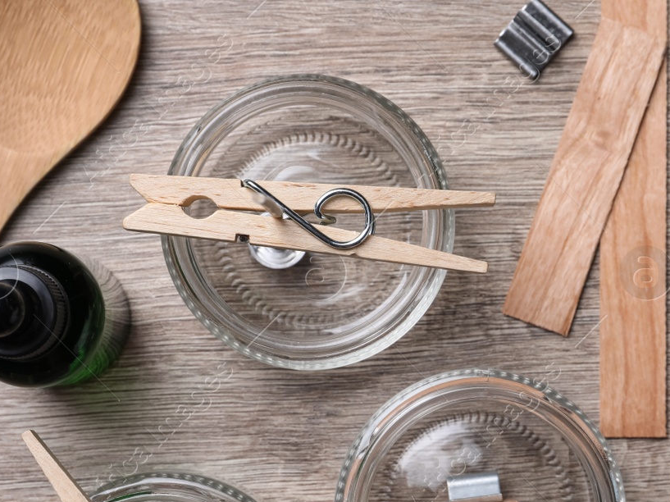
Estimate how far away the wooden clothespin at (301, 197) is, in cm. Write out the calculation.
Edge pixels: (132, 185), (493, 204)
True span ≈ 7.3 cm
Span in the image = √((493 - 132)² + (204 - 185)²) = 361 px
Focal length ≈ 2010 px
Depth = focal length × true span / span in the image = 2010 × 7.3 / 361 = 40.6 cm
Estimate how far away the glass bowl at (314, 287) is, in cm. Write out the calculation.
Edge pixels: (306, 74), (306, 369)
True span ≈ 6.3 cm
Span in the image = 369 - 74 = 295 px
Depth = focal length × true span / span in the image = 2010 × 6.3 / 295 = 42.9 cm
